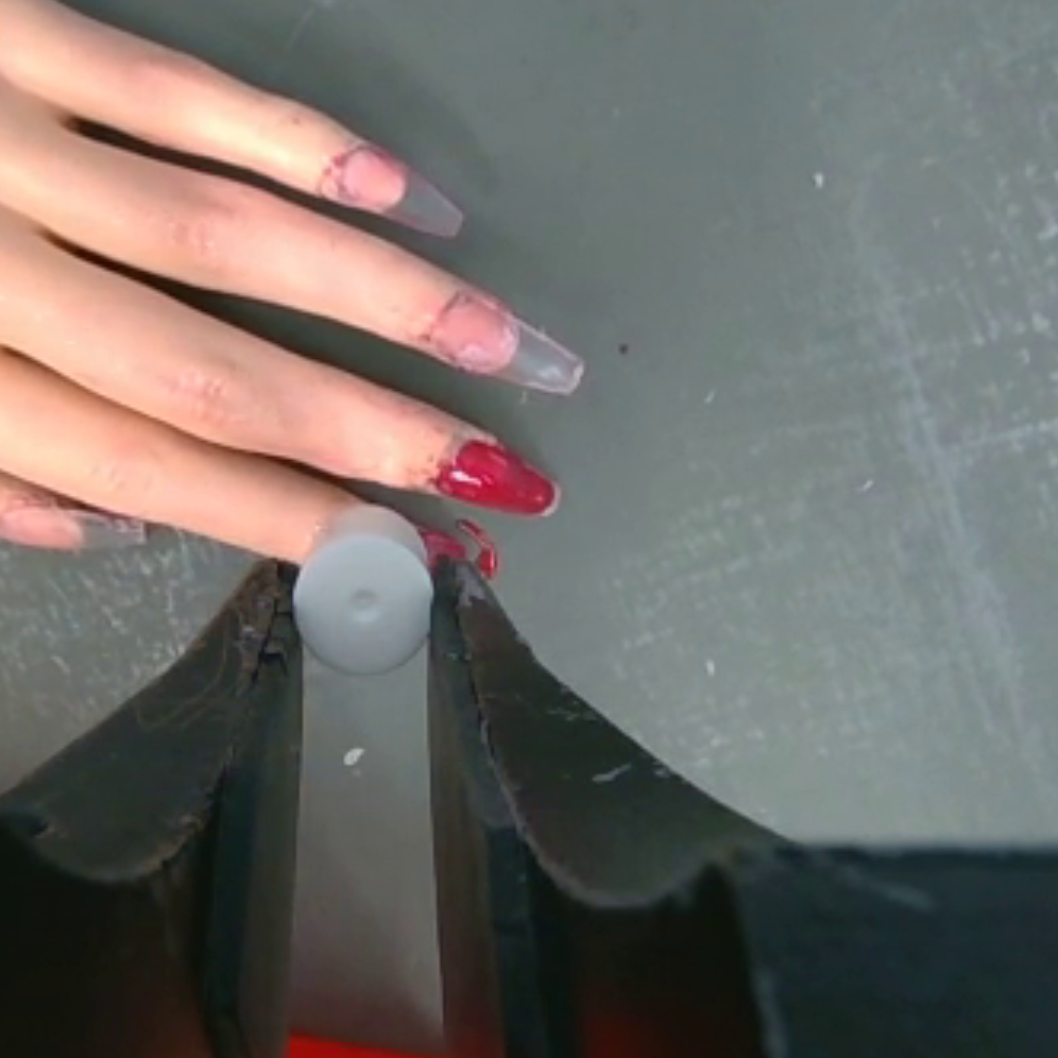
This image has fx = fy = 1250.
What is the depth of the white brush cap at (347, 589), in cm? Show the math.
Physical size ≈ 1.4 cm
Endpoints: (294, 589), (431, 589)
Size in pixels = 431 − 294 = 137 px
Distance = focal length × physical size / size in pixels = 1250 × 1.4 / 137 = 12.8 cm
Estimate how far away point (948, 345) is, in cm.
19.2
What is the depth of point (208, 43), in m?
0.20
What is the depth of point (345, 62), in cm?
19.7
